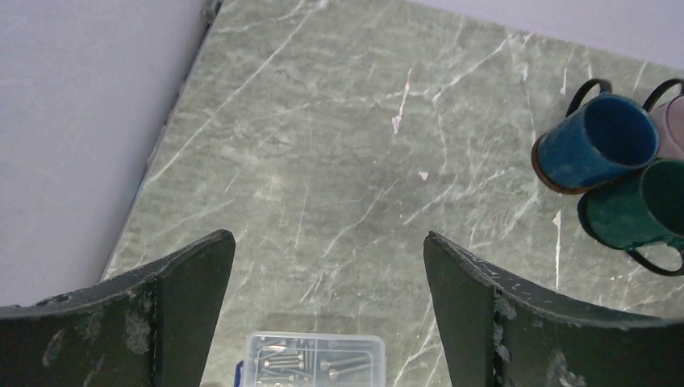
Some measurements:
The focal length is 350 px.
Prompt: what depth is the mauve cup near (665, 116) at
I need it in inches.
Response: 15.0 in

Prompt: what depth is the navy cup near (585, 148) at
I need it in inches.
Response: 14.6 in

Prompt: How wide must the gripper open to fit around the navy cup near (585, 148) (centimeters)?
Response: 8.5 cm

